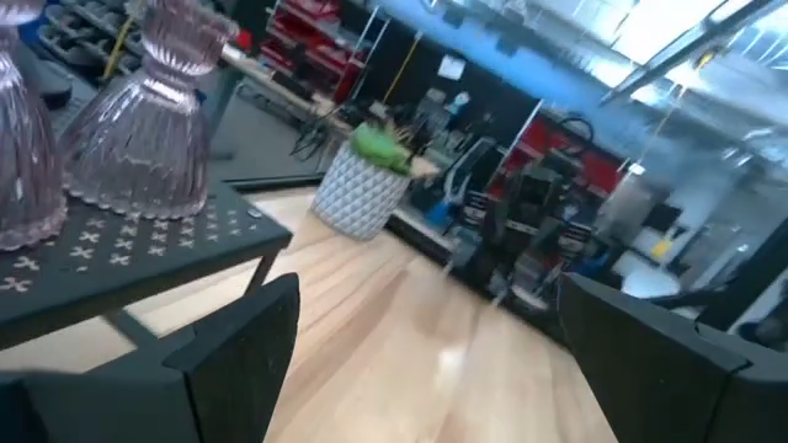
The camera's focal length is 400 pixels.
| end effector to the pinkish holder at pixel 147,117 axial | 3 in |
| gripper lateral delta to the pinkish holder at pixel 147,117 | left 5 in |
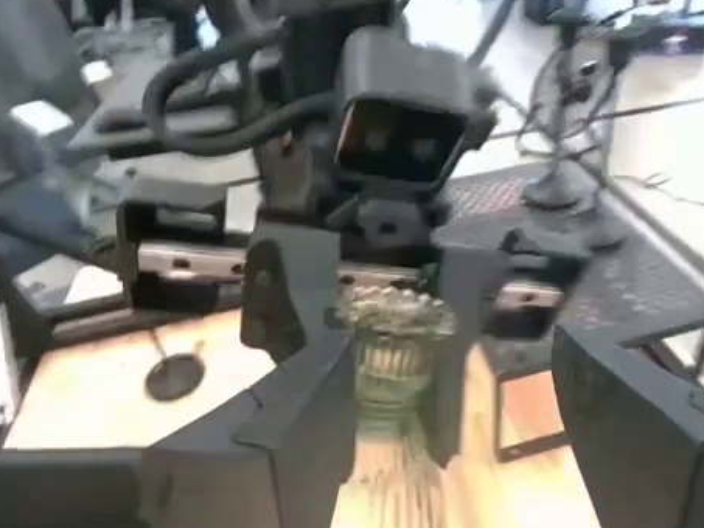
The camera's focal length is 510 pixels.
| end effector to the scalloped cup at pixel 392,309 axial | 2 in |
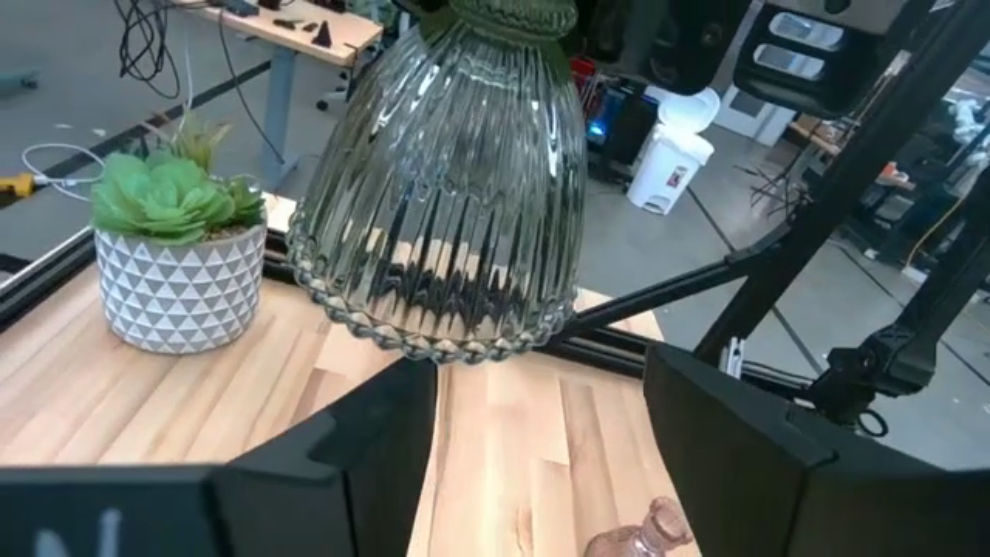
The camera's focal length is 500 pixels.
| end effector to the white patterned pot at pixel 177,254 axial | 11 in |
